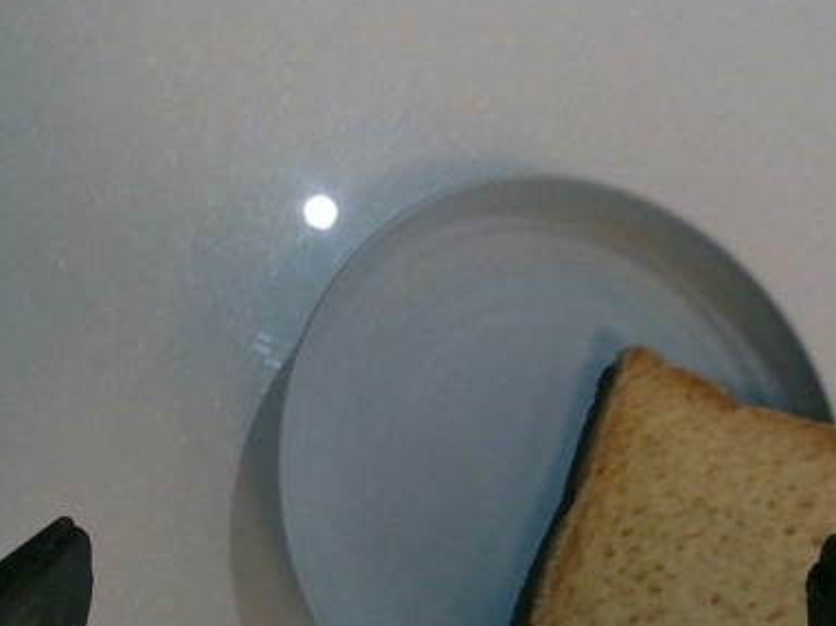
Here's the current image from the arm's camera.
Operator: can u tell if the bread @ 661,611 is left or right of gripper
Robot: Right.
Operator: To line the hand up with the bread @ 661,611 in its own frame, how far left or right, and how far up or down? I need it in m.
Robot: Right: 0.080 metres, then down: 0.122 metres.
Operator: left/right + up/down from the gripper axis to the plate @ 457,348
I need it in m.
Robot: Right: 0.023 metres, then down: 0.071 metres.
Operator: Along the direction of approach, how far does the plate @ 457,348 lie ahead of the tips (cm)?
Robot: 18.3 centimetres.
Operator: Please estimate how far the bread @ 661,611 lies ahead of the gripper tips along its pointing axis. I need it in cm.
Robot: 11.2 centimetres.
